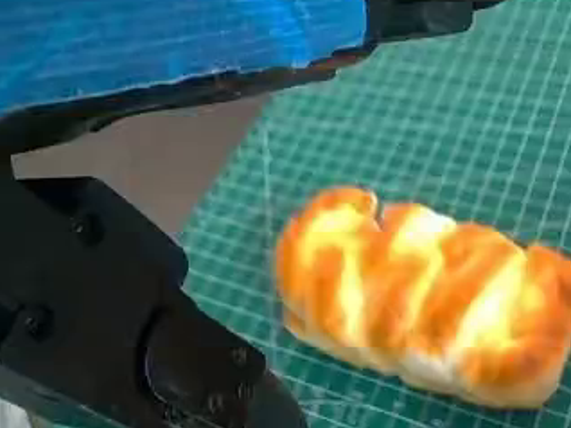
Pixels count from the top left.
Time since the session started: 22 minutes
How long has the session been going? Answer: 22 minutes
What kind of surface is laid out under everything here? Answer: It is a green mat, like a cutting mat, marked with pale lines.
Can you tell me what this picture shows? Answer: A golden-brown loaf of bread, possibly a toy, sits on a green gridded mat beside black gripper parts, one of them with a blue covering.
Estimate the camera's range to the surface at x=419, y=130. Answer: 328 mm
Straight-line distance, the braided bread loaf located at x=428, y=295 to the surface at x=482, y=355? Answer: 26 mm
Which sits further from the lens, the braided bread loaf located at x=428, y=295 or the surface at x=228, y=324? Answer: The surface at x=228, y=324
Depth reading at the surface at x=196, y=270? Answer: 314 mm
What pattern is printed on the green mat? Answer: A grid of pale lines
